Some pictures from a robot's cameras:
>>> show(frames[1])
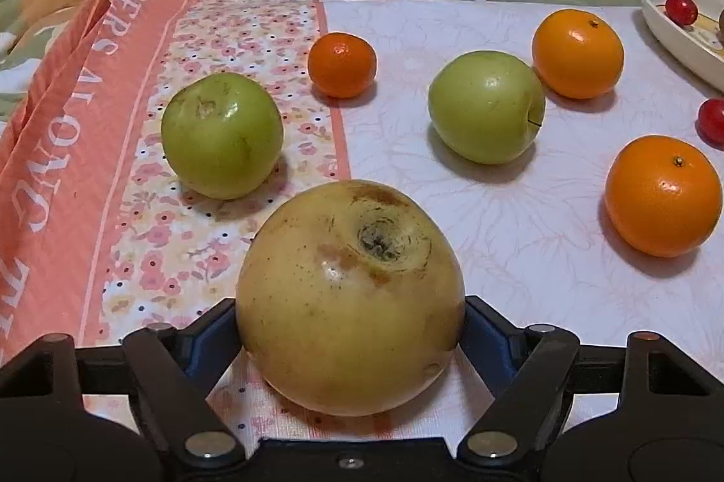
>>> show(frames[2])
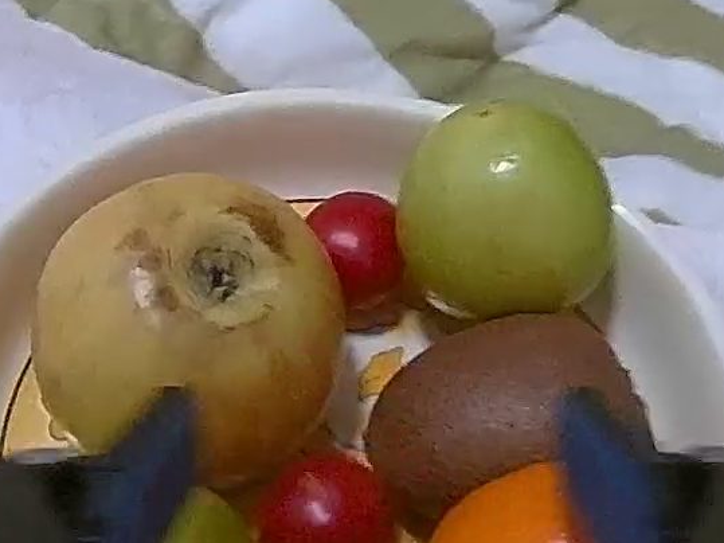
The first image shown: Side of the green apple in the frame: right.
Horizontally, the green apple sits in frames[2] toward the right.
